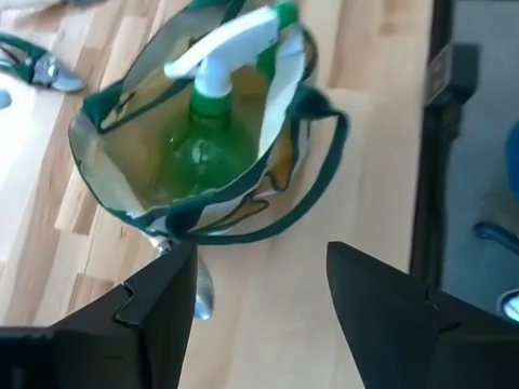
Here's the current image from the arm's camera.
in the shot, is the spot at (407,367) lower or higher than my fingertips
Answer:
lower
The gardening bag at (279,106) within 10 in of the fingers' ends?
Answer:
yes
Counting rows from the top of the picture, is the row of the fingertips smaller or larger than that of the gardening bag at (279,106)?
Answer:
larger
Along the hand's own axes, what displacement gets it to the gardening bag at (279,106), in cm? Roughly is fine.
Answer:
2 cm right, 3 cm up and 14 cm forward
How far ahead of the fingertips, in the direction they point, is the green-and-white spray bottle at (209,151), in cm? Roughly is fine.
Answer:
18 cm
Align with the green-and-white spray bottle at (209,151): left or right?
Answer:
left
